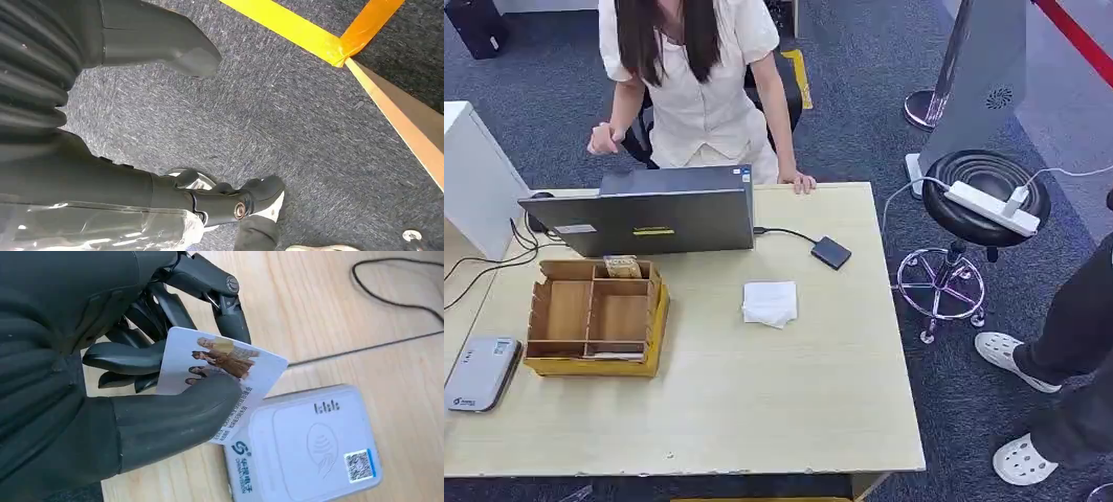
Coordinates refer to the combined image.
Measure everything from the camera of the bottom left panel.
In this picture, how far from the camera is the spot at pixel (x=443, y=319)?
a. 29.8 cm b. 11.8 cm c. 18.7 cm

a. 29.8 cm

